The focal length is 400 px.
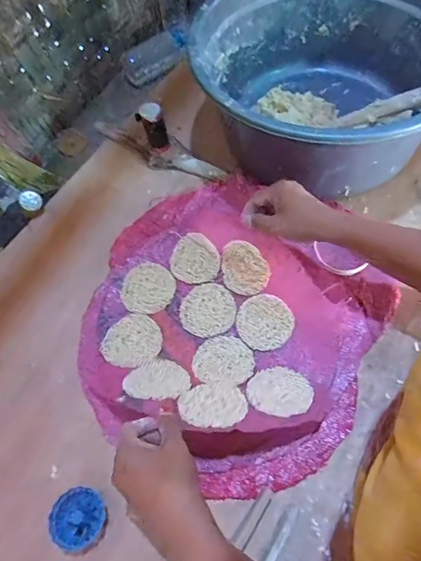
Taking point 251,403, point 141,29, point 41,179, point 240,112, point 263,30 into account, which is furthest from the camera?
point 141,29

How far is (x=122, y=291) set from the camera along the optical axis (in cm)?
61.2

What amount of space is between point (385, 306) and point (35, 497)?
0.522 m

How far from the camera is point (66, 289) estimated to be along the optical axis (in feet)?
2.147

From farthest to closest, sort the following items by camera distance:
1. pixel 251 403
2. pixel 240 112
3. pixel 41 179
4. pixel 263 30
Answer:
pixel 41 179
pixel 263 30
pixel 240 112
pixel 251 403

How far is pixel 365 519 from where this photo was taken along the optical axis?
0.996ft

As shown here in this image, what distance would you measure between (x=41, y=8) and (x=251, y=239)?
642 mm

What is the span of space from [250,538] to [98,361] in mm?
287

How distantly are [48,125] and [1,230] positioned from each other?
0.279 m

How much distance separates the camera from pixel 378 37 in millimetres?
706

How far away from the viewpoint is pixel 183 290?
60.2 centimetres

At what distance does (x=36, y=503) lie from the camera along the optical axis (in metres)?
0.497

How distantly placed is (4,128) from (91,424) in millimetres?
598

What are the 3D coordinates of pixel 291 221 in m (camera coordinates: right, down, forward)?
(0.103, -0.072, 0.488)

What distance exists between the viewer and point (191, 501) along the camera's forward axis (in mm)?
360

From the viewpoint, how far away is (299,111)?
684 mm

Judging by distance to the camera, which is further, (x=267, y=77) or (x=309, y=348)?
(x=267, y=77)

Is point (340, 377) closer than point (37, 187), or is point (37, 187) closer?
point (340, 377)

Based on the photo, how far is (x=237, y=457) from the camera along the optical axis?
0.486 meters

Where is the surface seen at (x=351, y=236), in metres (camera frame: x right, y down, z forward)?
(0.176, -0.053, 0.480)

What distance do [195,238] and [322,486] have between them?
15.15 inches

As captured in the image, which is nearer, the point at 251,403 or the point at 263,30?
the point at 251,403

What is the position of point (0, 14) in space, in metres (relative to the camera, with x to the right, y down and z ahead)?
(-0.360, -0.463, 0.735)
